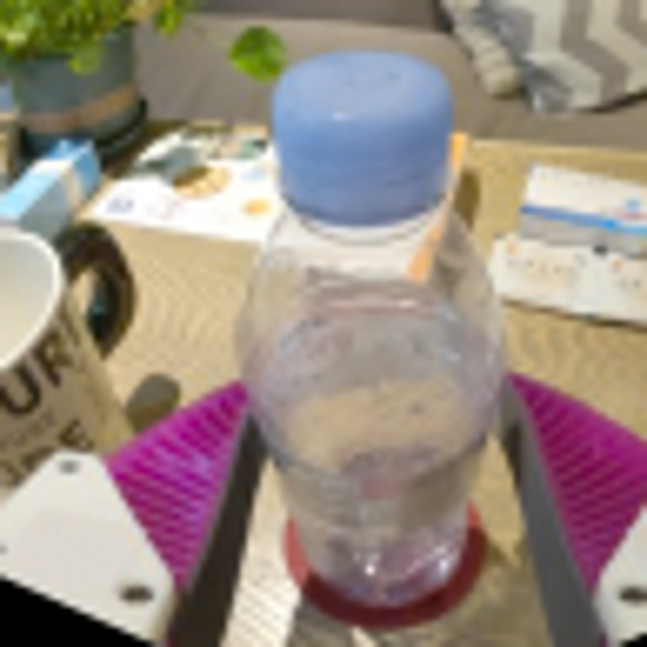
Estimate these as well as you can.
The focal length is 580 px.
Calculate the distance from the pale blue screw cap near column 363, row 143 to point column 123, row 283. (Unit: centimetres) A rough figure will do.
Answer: About 22 centimetres, straight-line.
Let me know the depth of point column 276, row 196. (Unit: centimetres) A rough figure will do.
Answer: Estimated at 45 centimetres.
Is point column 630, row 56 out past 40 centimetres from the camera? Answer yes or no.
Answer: Yes.
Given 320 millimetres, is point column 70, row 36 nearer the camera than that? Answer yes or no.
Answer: No.
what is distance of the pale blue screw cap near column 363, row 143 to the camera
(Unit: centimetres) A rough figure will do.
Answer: It's 8 centimetres away.
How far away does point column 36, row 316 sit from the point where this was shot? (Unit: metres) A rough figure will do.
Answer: Roughly 0.24 metres from the viewpoint.
